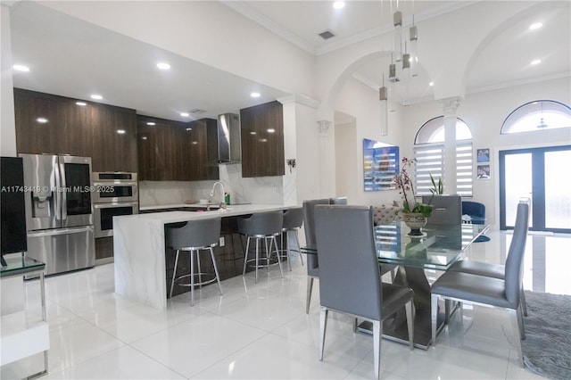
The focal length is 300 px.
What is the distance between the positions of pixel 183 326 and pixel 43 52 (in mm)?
3193

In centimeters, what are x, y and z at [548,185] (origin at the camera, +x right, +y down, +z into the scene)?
(611, -11, 700)

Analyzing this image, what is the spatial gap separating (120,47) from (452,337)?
4054 mm

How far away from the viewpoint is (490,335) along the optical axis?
240cm

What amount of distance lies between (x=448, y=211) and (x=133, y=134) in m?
5.31

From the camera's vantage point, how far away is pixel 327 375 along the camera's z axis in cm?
193

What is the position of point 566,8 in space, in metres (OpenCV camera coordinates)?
(3.90, -2.51, 4.17)

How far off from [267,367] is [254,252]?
100 inches

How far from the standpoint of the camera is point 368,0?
3777mm

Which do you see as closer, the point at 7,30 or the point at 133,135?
the point at 7,30

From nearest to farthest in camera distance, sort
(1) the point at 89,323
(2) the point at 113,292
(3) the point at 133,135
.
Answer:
(1) the point at 89,323 → (2) the point at 113,292 → (3) the point at 133,135

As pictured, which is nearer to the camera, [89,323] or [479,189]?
[89,323]

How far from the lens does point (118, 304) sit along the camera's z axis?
10.6 feet

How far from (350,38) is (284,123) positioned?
65.6 inches

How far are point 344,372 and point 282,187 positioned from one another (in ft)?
11.7

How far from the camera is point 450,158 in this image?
4.18m

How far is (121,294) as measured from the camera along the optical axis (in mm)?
3529

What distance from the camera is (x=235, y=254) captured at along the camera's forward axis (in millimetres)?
4207

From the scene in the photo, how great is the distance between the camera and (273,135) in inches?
199

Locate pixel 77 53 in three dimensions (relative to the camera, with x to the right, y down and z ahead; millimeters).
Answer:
(-2222, -1461, 3211)

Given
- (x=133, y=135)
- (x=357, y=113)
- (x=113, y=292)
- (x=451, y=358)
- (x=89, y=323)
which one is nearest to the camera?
(x=451, y=358)

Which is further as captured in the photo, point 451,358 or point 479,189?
point 479,189

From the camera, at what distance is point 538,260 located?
4.67 m
